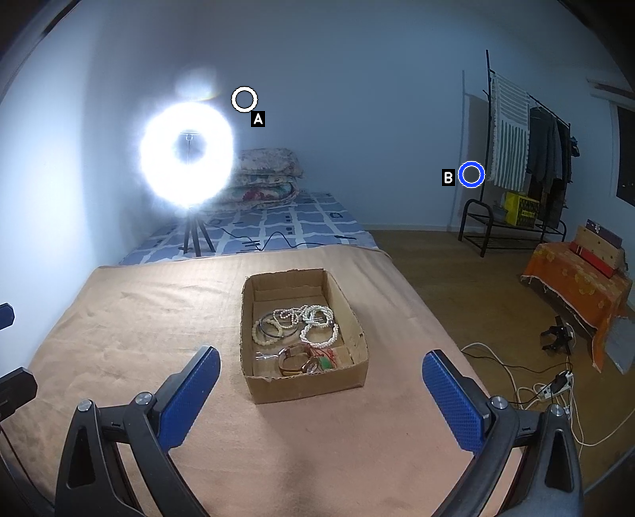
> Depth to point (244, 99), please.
128.4 centimetres
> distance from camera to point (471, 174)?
177.9 centimetres
